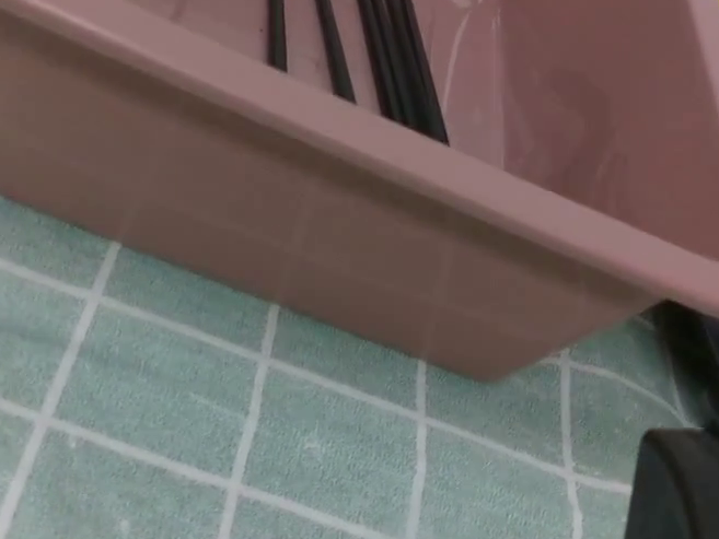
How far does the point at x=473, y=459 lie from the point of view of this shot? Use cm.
About 27.6 cm.
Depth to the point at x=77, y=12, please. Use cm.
About 18.6 cm.
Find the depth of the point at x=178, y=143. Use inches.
About 8.8 in.
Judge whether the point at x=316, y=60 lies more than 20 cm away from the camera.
Yes.
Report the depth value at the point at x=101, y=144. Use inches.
About 9.0 in.
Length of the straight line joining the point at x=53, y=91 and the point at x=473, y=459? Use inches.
About 5.8 in.
